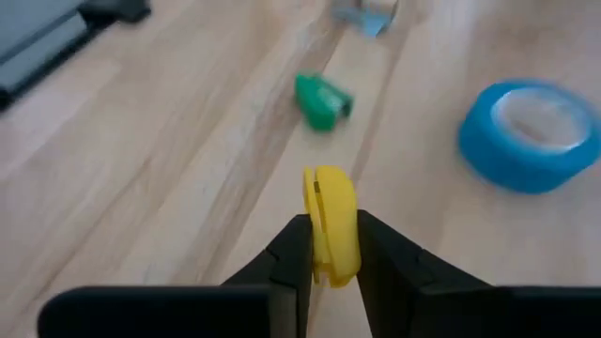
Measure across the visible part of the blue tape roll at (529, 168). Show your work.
Real size: about 6.2 cm
Opposite edges: (506, 187), (556, 88)
Size in pixels = sqrt((556 - 506)^2 + (187 - 88)^2) = 111 px
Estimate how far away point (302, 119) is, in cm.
19.1
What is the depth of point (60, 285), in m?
0.140
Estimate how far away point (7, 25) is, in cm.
25.3
